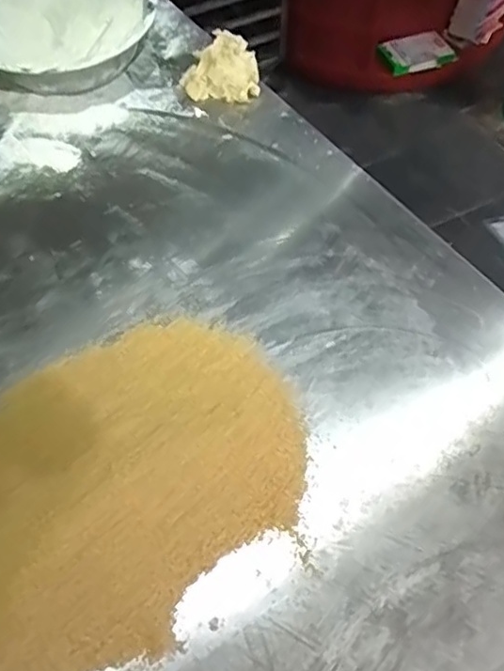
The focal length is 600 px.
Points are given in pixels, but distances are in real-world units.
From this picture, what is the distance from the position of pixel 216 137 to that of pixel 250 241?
0.663 feet

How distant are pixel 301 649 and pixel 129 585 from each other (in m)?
0.154

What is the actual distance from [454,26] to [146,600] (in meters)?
2.254

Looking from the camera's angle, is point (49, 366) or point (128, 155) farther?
point (128, 155)

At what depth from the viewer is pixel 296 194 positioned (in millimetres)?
778

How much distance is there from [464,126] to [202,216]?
5.018ft

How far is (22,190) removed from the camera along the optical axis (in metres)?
0.812

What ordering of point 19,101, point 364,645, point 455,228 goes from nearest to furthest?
point 364,645 < point 19,101 < point 455,228

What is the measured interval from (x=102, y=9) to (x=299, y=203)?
0.512 m

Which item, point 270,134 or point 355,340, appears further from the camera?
point 270,134

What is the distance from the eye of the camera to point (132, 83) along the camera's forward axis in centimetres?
92.4

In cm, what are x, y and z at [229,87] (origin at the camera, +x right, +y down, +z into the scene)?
(-3.3, -36.4, 87.2)

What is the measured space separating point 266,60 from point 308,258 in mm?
1493

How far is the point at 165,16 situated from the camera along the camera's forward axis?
0.988 m

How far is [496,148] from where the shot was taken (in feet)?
6.420

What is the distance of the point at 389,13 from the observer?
6.605 ft

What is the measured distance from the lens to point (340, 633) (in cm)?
51.4

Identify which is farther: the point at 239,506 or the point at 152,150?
the point at 152,150

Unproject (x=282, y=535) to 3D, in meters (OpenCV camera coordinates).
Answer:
(0.028, 0.183, 0.552)

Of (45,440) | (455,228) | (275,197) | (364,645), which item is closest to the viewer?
(364,645)

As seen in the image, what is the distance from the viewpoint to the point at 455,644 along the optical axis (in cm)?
51.3

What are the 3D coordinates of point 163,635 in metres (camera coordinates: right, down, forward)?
(-0.075, 0.253, 0.507)

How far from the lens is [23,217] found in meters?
0.793
